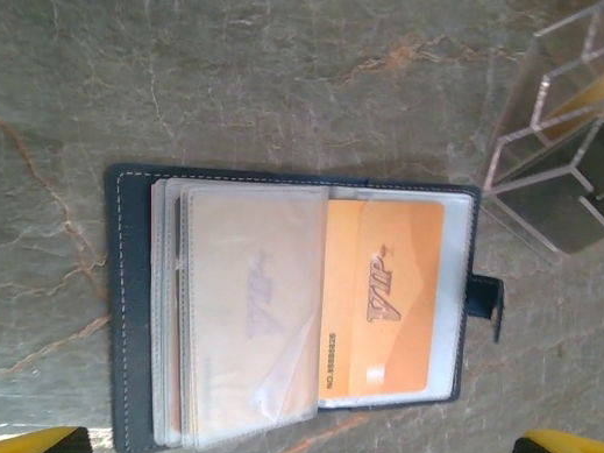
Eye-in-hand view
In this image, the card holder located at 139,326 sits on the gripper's left.
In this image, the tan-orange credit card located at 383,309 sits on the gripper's right.
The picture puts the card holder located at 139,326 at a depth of 155 millimetres.
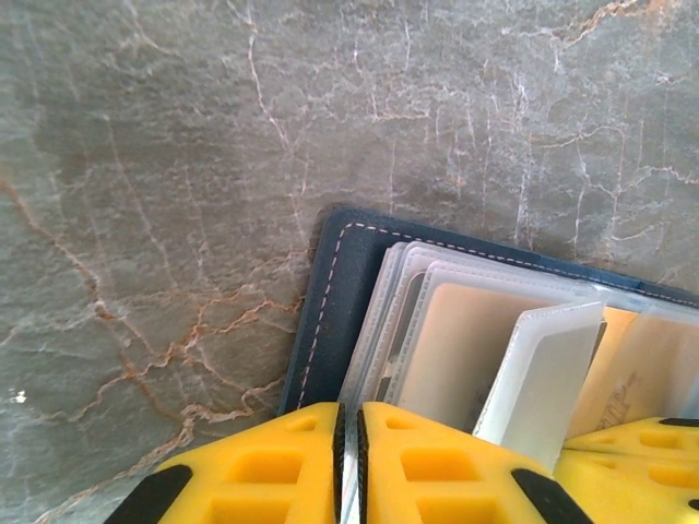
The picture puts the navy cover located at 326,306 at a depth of 89 millimetres.
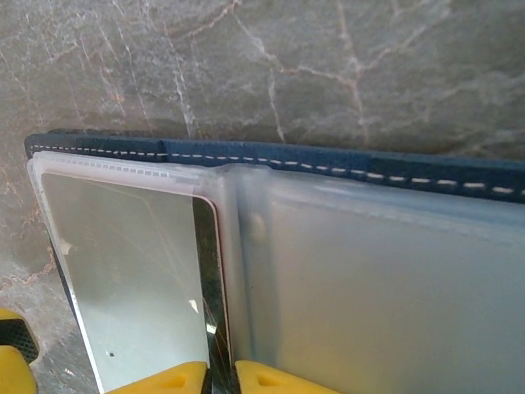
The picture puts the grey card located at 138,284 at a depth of 99 millimetres.
